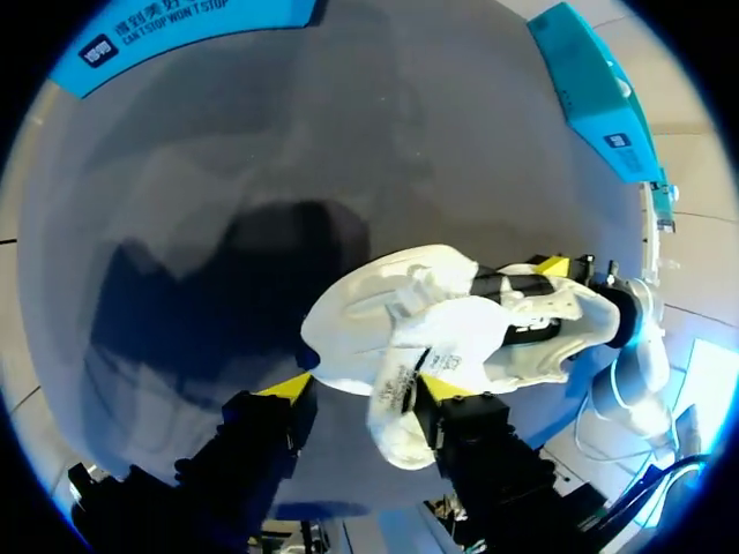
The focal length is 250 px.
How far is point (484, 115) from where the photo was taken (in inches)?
7.87

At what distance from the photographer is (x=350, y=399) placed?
0.693 feet

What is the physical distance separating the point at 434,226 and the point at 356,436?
0.223 m

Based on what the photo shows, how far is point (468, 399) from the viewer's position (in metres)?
0.083

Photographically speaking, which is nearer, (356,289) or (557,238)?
(356,289)

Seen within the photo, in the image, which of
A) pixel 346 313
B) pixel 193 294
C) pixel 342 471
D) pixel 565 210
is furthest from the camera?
pixel 565 210

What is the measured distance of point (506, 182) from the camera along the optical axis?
0.218 metres

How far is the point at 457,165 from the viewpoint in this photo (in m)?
0.201

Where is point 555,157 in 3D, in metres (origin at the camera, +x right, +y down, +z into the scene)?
(0.270, -0.179, 0.236)

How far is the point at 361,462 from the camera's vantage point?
228 mm

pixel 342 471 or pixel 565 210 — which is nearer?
pixel 342 471

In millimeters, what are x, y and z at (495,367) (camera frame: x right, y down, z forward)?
(106, 70, 173)

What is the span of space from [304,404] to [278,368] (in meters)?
0.106

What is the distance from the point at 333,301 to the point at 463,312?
0.077 metres

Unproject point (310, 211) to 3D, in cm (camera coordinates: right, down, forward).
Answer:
(-4.4, -5.4, 17.9)

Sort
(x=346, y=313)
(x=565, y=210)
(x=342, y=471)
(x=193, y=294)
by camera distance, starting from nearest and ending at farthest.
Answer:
(x=346, y=313), (x=193, y=294), (x=342, y=471), (x=565, y=210)

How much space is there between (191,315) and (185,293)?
0.019 metres

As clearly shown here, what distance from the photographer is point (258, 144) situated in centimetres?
15.9

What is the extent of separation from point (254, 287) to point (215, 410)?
0.135 m

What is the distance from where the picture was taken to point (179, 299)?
16.1 cm

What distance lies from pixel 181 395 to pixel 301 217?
0.210 metres

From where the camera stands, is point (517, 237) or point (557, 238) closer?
point (517, 237)

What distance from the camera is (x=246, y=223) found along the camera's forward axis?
0.550 ft
